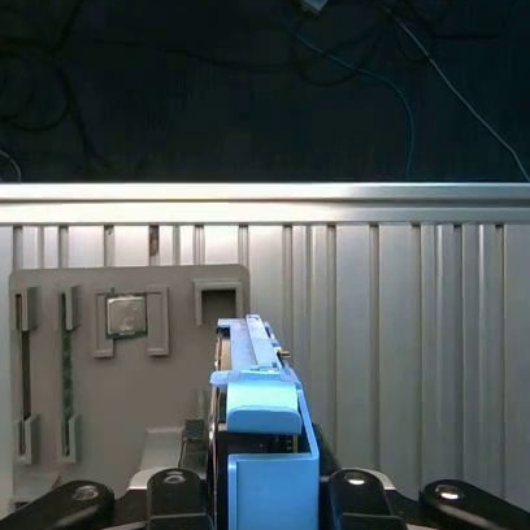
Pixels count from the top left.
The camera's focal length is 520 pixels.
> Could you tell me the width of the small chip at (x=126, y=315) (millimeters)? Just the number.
34
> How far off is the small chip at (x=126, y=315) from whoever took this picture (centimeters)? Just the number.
43.9
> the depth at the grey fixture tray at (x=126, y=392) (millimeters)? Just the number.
445
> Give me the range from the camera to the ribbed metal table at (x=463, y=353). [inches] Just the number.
18.6
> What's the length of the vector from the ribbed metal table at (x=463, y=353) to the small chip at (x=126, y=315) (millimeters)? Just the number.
308
